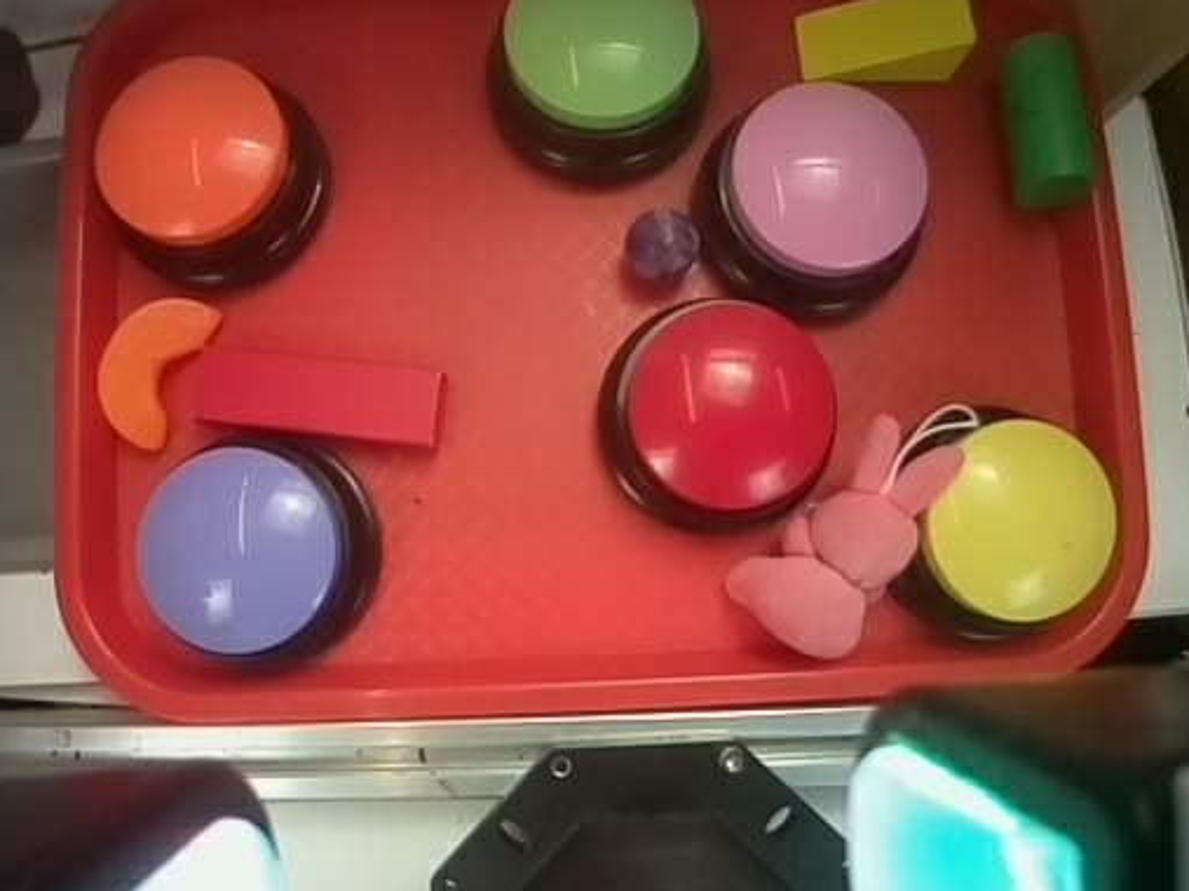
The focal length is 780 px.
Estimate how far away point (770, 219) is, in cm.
26.9
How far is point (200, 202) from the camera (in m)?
0.263
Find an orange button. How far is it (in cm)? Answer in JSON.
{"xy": [198, 151], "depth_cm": 26.2}
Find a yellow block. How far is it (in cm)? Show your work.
Pixel: (885, 31)
Endpoints: (801, 61), (972, 23)
Size in pixels = sqrt((972 - 801)^2 + (61 - 23)^2) = 175 px
Physical size: about 6.8 cm
Distance = focal length * physical size / size in pixels = 780 * 6.8 / 175 = 30.3 cm
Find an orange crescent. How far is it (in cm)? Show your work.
Pixel: (148, 366)
Endpoints: (118, 431), (179, 299)
Size in pixels = sqrt((179 - 118)^2 + (431 - 299)^2) = 145 px
Physical size: about 5.4 cm
Distance = focal length * physical size / size in pixels = 780 * 5.4 / 145 = 29.0 cm
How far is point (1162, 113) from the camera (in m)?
0.315
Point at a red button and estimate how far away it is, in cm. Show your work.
Pixel: (725, 406)
Endpoints: (599, 417), (836, 417)
Size in pixels = 836 - 599 = 237 px
Physical size: about 8.4 cm
Distance = focal length * physical size / size in pixels = 780 * 8.4 / 237 = 27.6 cm
